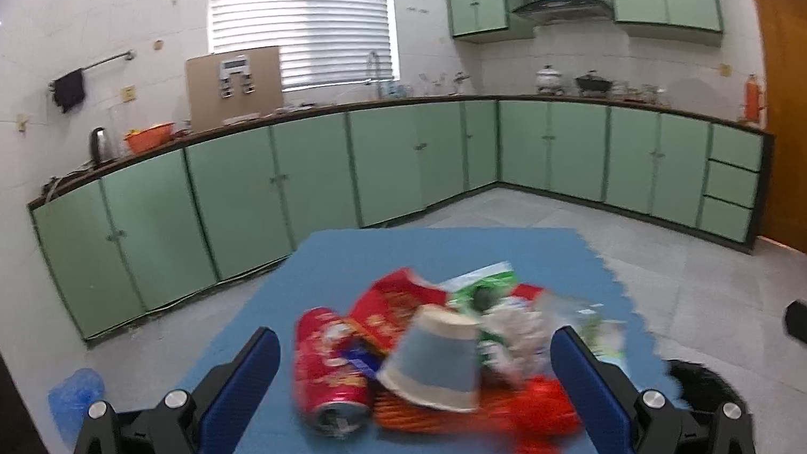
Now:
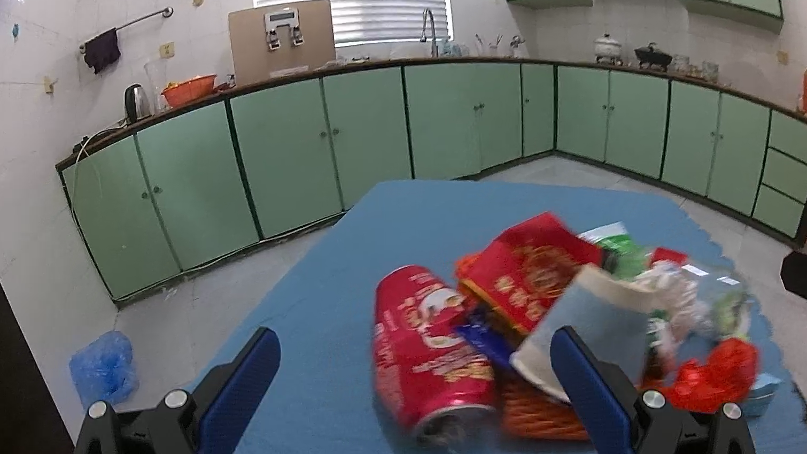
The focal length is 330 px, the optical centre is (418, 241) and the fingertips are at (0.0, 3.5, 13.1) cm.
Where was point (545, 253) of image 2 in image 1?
[404, 297]
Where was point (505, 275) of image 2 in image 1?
[376, 314]
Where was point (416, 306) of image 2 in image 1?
[320, 337]
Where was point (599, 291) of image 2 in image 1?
[424, 325]
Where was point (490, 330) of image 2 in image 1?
[368, 352]
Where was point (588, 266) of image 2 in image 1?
[426, 306]
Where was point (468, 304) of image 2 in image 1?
[355, 334]
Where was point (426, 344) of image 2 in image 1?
[324, 363]
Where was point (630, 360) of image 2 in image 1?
[460, 375]
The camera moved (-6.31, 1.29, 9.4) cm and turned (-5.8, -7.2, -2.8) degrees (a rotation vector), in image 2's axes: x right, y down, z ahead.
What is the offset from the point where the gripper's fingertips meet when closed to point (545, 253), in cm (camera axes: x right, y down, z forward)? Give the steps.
Match in image 1: (404, 297)
Lens distortion: too large to triangulate
Estimated depth ≈ 20.7 cm
Right of the camera ≈ 8.5 cm
Down from the camera ≈ 0.8 cm
Offset = (right, down, depth) − fingertips = (8.5, 0.8, 20.7) − (0.0, 3.5, 13.1) = (8.5, -2.7, 7.6) cm
Between the fingers? no
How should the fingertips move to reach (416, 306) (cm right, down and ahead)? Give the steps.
Match in image 1: (320, 337)
Lens distortion: too large to triangulate
Estimated depth ≈ 24.7 cm
Right of the camera = (x − centre x) × depth ÷ focal length = (416 − 418) × 24.7 ÷ 330 = -0.1 cm
Down from the camera = (y − centre y) × depth ÷ focal length = (306 − 241) × 24.7 ÷ 330 = 4.9 cm
Offset = (right, down, depth) − fingertips = (-0.1, 4.9, 24.7) − (0.0, 3.5, 13.1) = (-0.1, 1.4, 11.6) cm
Between the fingers? no
